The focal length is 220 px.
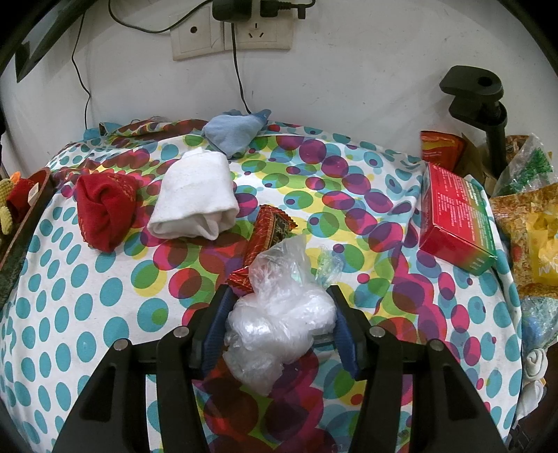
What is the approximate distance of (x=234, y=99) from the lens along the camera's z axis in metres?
0.255

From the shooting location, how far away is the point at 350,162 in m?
0.205

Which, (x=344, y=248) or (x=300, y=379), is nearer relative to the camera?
(x=300, y=379)

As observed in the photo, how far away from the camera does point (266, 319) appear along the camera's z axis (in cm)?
8.6

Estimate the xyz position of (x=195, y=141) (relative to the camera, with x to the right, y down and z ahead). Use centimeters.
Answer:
(-10.5, -11.9, 23.8)

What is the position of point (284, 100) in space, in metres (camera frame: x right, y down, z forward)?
(0.008, -0.181, 0.245)

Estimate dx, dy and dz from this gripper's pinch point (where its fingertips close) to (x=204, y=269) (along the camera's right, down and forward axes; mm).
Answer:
(-51, -14, 10)

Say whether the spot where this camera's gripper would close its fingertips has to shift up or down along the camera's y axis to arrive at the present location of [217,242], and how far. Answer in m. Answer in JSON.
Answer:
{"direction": "up", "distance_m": 0.032}

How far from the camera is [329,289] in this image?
0.346 ft

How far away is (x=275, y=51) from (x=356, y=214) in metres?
0.221

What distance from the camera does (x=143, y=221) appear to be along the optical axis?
6.57 inches

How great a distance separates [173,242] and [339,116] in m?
0.247

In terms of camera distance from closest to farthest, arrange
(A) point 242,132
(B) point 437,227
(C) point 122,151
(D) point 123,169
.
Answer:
(B) point 437,227, (A) point 242,132, (D) point 123,169, (C) point 122,151

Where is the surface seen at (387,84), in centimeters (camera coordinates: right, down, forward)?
(13.6, -18.8, 19.1)

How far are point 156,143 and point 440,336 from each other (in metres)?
0.357

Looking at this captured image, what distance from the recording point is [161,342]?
6.2cm

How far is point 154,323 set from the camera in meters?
0.113

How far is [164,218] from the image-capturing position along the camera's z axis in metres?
0.128

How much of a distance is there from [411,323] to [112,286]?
21.6 centimetres

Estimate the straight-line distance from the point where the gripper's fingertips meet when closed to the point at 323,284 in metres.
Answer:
0.029

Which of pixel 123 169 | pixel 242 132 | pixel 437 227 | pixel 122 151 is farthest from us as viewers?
pixel 122 151

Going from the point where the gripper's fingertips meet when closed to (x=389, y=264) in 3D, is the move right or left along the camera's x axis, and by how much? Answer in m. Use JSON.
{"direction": "right", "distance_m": 0.072}

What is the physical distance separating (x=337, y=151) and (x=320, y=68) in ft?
0.386

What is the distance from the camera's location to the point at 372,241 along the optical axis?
150 millimetres

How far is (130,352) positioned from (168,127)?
300mm

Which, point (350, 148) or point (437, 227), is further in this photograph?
point (350, 148)

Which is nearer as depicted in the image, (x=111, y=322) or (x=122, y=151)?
(x=111, y=322)
